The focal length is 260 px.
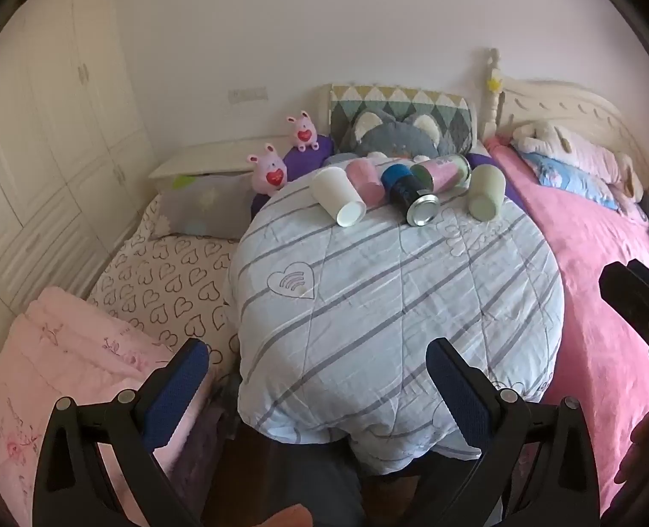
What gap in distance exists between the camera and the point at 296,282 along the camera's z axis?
0.35 m

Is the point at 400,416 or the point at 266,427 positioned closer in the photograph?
the point at 400,416

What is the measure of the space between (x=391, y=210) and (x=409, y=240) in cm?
8.1

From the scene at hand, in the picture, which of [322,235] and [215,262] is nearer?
[322,235]

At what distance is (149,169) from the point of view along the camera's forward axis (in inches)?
63.79

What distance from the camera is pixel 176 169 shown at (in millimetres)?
1312

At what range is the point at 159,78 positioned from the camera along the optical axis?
46.25 inches

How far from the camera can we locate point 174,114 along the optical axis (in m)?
1.39

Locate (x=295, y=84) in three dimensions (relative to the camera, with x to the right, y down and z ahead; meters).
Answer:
(-0.145, -0.961, 1.172)

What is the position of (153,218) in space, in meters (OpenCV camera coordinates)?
(-0.934, -0.252, 1.208)

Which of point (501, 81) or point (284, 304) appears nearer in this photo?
point (284, 304)

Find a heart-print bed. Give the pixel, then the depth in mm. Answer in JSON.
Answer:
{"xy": [168, 283], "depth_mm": 937}

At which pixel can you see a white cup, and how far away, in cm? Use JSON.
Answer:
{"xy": [338, 196], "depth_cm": 40.0}

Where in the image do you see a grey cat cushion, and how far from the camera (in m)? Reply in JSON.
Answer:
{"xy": [396, 136], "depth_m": 0.942}

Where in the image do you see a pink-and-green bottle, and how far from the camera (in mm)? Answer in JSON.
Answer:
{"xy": [443, 172], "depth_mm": 439}

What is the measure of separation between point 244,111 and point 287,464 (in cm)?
165.3

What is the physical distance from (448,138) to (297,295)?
105.7 centimetres

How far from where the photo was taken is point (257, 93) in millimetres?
1237

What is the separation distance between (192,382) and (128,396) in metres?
0.03

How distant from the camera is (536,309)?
279mm

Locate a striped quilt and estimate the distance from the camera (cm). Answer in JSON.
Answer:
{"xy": [385, 291], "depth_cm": 32.9}

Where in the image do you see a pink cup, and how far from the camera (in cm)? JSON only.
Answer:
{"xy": [365, 181], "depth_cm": 42.7}

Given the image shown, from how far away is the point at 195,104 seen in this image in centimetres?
132.6
